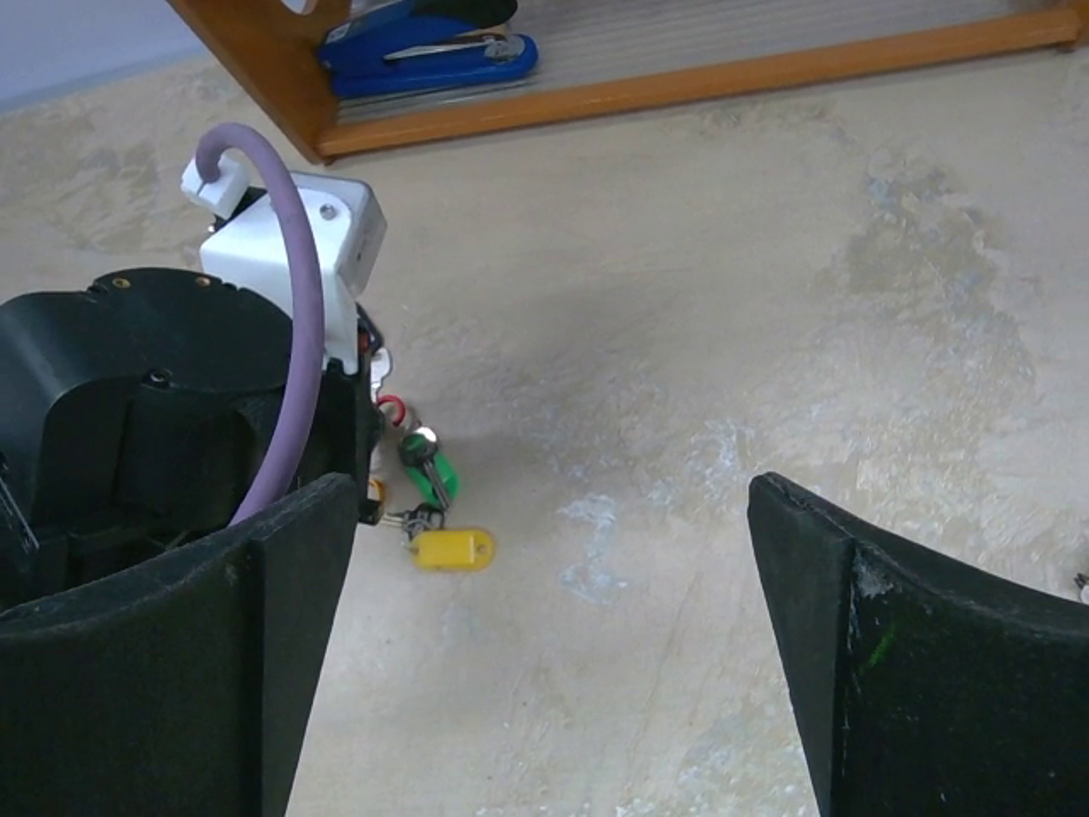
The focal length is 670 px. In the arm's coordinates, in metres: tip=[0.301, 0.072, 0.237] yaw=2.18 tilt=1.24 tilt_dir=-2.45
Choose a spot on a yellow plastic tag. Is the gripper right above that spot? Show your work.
Yellow plastic tag: at (455, 545)
Spot straight below the gripper: (651, 583)
Gap right in the picture ≈ -0.108 m
Gap up in the picture ≈ 0.023 m
Picture right, in the arm's axes = (cos(yaw), sin(yaw)) = (cos(2.18), sin(2.18)) = (-0.572, 0.820)
Picture up, in the arm's axes = (-sin(yaw), cos(yaw)) = (-0.820, -0.572)
Move = gap right × picture right + gap up × picture up = -0.108 × (-0.572, 0.820) + 0.023 × (-0.820, -0.572) = (0.043, -0.102) m
Target = tip + move = (0.301, 0.072) + (0.043, -0.102) = (0.344, -0.030) m
Distance to move = √(0.043² + (-0.102)²) = 0.111 m
Lined up (within 0.02 m)? 0.111 ≥ 0.02, so no
